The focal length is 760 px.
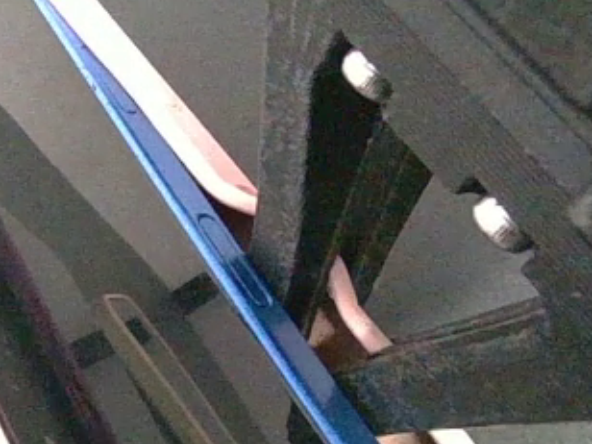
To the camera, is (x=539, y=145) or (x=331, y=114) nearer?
(x=539, y=145)

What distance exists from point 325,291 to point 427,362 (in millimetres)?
26

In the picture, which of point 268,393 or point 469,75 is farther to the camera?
point 268,393

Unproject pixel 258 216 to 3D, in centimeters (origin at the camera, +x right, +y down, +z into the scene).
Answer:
(-0.5, -0.1, 10.6)

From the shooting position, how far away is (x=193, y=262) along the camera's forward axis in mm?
111

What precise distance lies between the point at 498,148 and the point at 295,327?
0.155ft

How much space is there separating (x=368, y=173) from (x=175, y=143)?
0.107ft

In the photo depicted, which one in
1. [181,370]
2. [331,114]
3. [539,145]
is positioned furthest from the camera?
[181,370]

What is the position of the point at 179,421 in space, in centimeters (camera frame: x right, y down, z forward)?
(-1.8, 3.2, 11.7)

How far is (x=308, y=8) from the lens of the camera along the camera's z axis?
0.082m

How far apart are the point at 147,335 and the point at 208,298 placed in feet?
0.053

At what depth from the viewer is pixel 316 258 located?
10.6 centimetres

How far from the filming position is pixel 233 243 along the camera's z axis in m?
0.112

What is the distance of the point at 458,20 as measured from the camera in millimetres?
67

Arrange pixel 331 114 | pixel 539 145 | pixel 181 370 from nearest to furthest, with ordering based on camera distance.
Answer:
pixel 539 145, pixel 331 114, pixel 181 370

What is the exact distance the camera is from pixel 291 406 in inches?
4.01

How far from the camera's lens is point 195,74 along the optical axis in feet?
0.656

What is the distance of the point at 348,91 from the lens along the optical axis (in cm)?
9.0

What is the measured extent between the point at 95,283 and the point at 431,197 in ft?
0.286

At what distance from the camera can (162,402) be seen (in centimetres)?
11.9

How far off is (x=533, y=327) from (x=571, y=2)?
0.038 metres

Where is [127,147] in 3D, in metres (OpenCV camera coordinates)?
(-0.027, -0.012, 0.118)

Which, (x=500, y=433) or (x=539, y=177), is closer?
(x=539, y=177)
